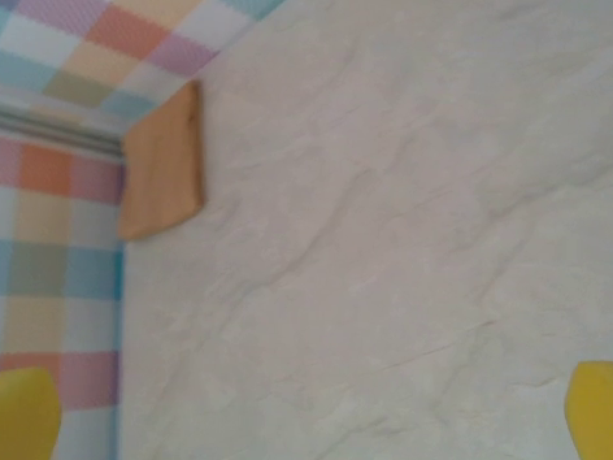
Give me the range from the camera to point x=207, y=140.
A) 28.4 inches B) 83.6 inches C) 143.4 inches D) 48.8 inches

A)

Is point x=195, y=400 in excess of 20 inches from the lens?
A) No B) Yes

B)

How far away does point x=325, y=400 sit from the point where this was shot?
A) 19.6 inches B) 70.2 inches C) 37.1 inches

A)

please estimate depth for point x=224, y=96
A) 27.8 inches B) 109.7 inches C) 55.2 inches

A)

What's the z-distance of point x=204, y=203 from the camera?
A) 15.0 inches B) 27.6 inches

B)

From where this photo was taken, how far away is point x=264, y=156?
A) 90.3 inches B) 46.9 inches C) 24.4 inches

C)

How long would a straight line from point x=224, y=96 to point x=204, y=203 be?
A) 11.8 inches B) 3.0 inches C) 6.0 inches

C)

Can you tell if point x=348, y=115 is more than 30 inches away from the camera?
A) Yes B) No

B)

